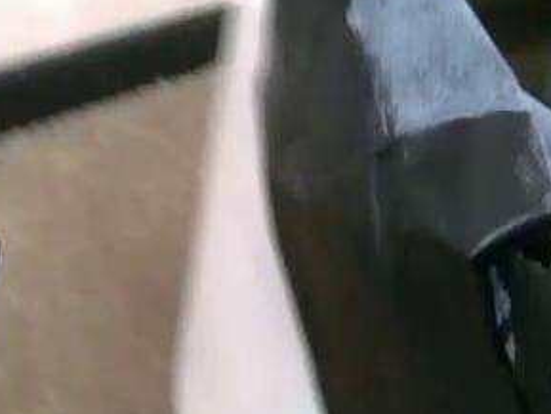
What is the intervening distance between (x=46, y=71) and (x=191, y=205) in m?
0.151

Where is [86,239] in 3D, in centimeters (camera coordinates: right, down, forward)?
(-15.6, 2.0, 49.3)

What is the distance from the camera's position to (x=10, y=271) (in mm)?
453

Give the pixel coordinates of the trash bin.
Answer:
[241, 372]

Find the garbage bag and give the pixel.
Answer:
(420,180)

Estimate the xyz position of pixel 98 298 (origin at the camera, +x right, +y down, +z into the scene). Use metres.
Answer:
(-0.139, 0.053, 0.466)

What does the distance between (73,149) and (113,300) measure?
129 mm

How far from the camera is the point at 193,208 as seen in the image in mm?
546

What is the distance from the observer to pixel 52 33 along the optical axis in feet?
1.595

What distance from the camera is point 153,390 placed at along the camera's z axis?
0.439m

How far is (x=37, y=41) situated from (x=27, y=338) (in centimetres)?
17.9

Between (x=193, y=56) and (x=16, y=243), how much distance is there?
0.740 feet

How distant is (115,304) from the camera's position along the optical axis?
18.44 inches

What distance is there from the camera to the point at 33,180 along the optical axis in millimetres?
507

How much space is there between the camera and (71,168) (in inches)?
20.76

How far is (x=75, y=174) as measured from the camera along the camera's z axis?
0.525 m
